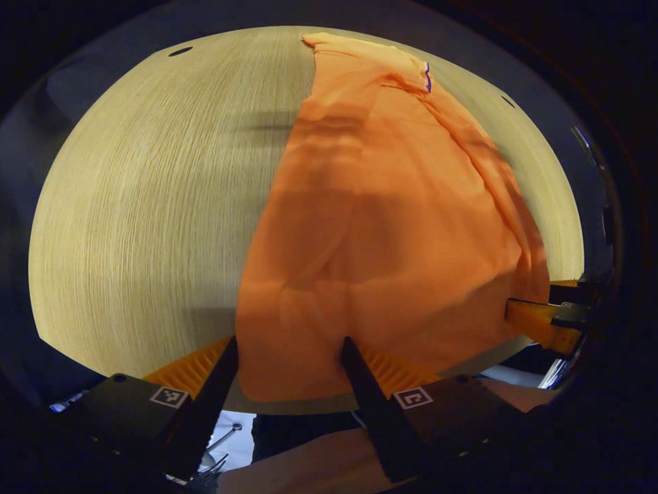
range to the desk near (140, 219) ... 12.2 centimeters.
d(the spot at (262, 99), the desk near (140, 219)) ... 16.7 centimeters.
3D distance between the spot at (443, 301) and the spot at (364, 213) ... 9.7 centimeters.
